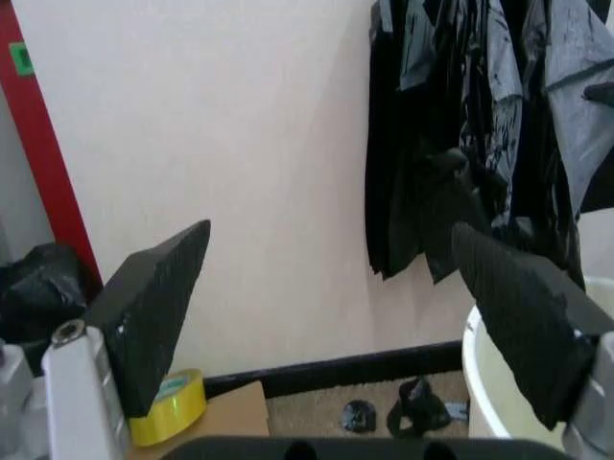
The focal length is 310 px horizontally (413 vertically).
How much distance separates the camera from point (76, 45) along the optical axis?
41.0cm

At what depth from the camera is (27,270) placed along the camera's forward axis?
60.1cm

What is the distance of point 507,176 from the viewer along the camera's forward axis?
13.30 inches

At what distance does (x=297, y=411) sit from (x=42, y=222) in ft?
2.02

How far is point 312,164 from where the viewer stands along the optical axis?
1.570 feet

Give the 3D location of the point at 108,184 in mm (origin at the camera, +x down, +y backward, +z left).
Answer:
(-56, -470, 307)

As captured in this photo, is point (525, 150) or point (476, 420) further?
point (525, 150)

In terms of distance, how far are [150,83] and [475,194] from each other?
441 millimetres

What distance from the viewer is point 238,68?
1.414ft

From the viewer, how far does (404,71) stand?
14.36 inches

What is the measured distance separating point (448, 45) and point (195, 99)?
0.34 meters

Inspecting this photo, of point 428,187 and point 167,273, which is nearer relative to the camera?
point 167,273

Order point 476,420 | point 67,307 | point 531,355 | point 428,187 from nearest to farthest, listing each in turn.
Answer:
point 531,355, point 476,420, point 428,187, point 67,307

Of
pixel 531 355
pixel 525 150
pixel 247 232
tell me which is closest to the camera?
pixel 531 355

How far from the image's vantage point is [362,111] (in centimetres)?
46.0

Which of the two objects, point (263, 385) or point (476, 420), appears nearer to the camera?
point (476, 420)

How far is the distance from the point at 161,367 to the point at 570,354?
0.10m

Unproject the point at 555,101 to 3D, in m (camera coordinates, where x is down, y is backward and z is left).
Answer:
(-0.099, -0.306, -0.247)

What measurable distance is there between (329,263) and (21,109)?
23.66 inches

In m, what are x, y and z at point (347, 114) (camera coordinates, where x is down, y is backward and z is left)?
(-0.132, -0.459, -0.059)

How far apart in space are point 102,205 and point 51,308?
0.26m

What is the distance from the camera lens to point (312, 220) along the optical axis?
1.663 ft

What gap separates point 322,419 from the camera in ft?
1.86
